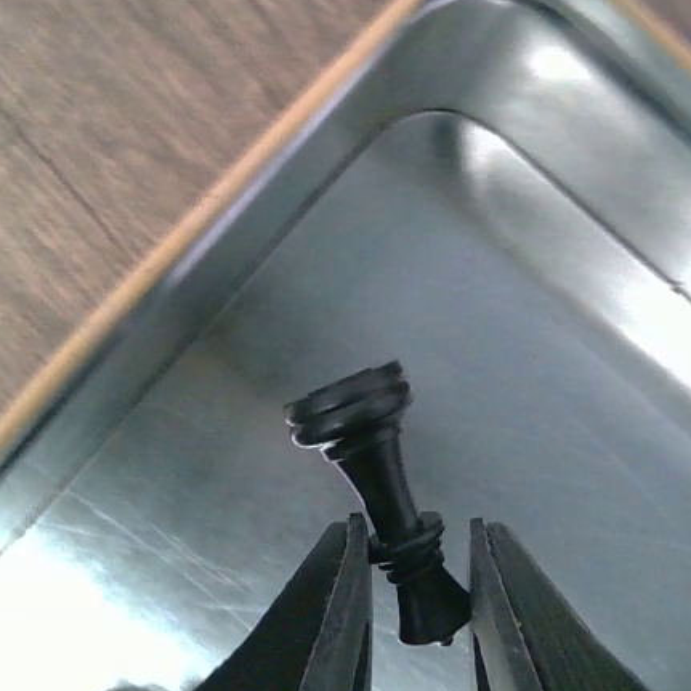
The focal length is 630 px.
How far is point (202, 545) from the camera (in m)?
0.121
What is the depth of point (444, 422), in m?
0.130
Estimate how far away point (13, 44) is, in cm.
12.4
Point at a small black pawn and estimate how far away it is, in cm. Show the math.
Position in the image: (348, 420)
Opposite edges: (341, 380), (416, 644)
Span in pixels = √((416 − 341)² + (644 − 380)²) = 274 px
Actual span ≈ 3.8 cm
Distance = focal length × actual span / span in pixels = 630 × 3.8 / 274 = 8.7 cm
